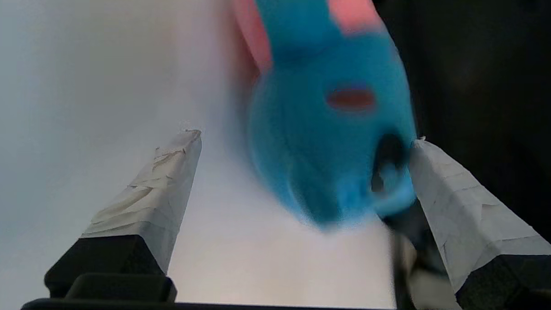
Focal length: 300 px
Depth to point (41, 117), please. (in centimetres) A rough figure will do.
11 cm
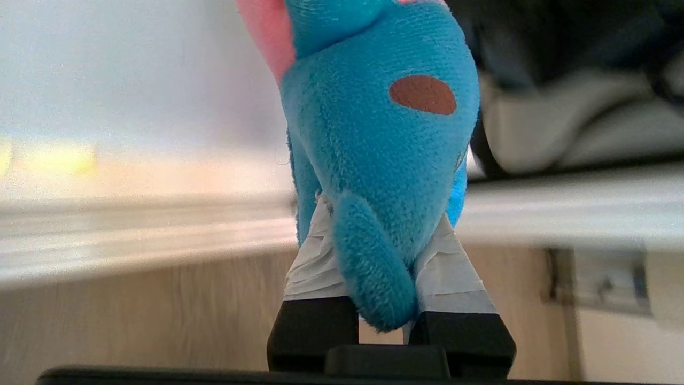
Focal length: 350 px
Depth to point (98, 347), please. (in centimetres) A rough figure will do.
56 cm
